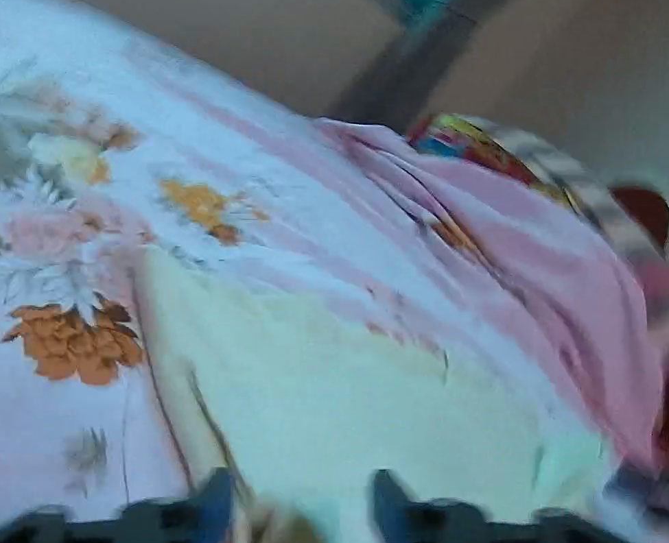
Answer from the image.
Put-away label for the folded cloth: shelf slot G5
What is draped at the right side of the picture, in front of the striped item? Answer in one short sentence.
It is a rumpled pink cloth.

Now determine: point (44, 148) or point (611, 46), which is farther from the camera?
Point (611, 46)

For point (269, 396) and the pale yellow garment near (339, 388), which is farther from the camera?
The pale yellow garment near (339, 388)

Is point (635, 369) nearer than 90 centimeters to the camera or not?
Yes

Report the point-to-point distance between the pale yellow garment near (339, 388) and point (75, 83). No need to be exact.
38 centimeters

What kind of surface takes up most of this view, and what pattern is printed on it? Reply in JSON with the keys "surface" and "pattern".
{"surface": "bed", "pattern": "floral"}

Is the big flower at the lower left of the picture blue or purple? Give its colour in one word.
Orange

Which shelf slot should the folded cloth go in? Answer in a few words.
Shelf slot G5

